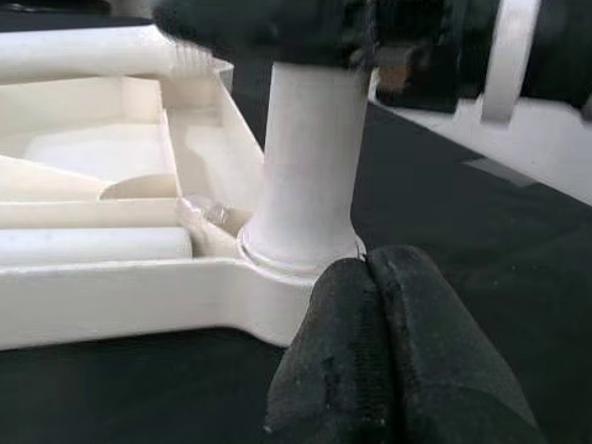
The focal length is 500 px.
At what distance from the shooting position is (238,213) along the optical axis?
0.233 metres

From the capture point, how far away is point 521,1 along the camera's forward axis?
0.433 feet

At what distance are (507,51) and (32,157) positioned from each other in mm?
300

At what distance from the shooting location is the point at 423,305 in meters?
0.071

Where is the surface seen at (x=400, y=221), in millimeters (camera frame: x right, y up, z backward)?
(72, 0, -340)

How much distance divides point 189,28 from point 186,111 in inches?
10.53

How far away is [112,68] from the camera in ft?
1.207

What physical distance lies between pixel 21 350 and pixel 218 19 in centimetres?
15.4

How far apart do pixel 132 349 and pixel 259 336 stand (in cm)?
5.3

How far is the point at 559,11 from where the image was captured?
0.436 ft

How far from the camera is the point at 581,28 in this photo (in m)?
0.133

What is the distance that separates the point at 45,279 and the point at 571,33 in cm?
19.6

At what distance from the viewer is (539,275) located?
30.2 cm

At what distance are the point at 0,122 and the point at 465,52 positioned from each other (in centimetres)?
32.3

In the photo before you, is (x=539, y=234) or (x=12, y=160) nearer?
(x=12, y=160)

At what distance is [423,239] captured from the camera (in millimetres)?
322

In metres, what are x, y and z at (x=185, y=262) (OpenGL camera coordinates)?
(-0.044, -0.016, -0.200)

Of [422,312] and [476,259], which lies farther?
[476,259]

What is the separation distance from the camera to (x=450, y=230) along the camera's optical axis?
339mm

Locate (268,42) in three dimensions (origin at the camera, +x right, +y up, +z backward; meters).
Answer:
(-0.008, 0.052, -0.146)

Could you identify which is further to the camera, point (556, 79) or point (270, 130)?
point (270, 130)

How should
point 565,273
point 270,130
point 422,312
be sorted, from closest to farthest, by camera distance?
point 422,312
point 270,130
point 565,273

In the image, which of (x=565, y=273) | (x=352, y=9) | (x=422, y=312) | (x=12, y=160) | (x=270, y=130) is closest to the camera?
(x=422, y=312)
